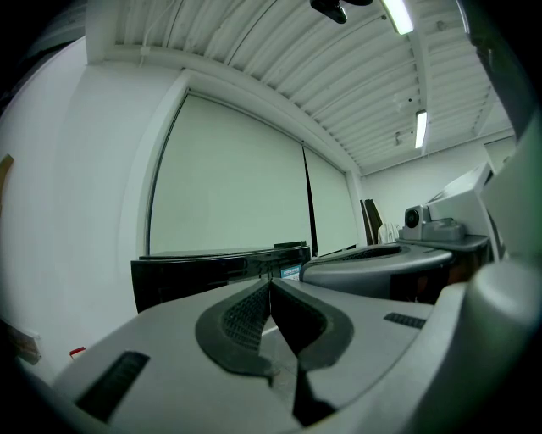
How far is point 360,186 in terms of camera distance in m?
3.05

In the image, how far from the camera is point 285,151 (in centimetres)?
158.3

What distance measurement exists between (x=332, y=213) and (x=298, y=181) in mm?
882

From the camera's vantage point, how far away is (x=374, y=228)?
2500 mm

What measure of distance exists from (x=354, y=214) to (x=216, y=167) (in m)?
3.05

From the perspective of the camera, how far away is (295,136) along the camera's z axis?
176.8 centimetres

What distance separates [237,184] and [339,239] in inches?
73.06

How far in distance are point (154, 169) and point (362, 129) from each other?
10.239ft

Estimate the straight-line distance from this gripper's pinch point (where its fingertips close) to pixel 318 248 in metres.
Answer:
1.68

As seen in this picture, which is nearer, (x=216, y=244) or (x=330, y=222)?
(x=216, y=244)

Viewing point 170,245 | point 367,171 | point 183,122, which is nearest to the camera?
point 170,245

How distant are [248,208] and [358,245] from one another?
283.1cm

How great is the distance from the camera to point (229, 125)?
43.36 inches

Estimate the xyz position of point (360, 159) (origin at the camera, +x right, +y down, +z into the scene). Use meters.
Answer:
(2.437, -1.524, 2.857)

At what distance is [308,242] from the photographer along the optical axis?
1.53 meters

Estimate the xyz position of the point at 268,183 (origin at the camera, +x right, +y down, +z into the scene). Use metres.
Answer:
(-0.008, -0.338, 1.289)

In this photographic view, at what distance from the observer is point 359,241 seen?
2622 millimetres

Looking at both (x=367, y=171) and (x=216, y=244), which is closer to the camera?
(x=216, y=244)

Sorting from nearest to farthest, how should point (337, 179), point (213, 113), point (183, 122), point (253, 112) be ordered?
point (183, 122) → point (213, 113) → point (253, 112) → point (337, 179)

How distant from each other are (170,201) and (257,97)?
1.42m

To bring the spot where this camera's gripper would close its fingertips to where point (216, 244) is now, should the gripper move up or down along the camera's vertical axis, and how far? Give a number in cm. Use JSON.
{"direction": "down", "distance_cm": 14.8}

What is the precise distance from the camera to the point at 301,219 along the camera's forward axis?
1.53 m

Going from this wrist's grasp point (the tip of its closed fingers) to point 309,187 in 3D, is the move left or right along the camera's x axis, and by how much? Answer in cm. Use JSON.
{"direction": "right", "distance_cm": 55.7}

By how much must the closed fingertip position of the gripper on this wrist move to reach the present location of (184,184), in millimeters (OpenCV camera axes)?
(-604, -277, 673)

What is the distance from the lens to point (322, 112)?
1.60 metres

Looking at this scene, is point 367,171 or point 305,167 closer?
point 305,167

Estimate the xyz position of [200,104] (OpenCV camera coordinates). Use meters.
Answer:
(-0.685, -1.105, 0.930)
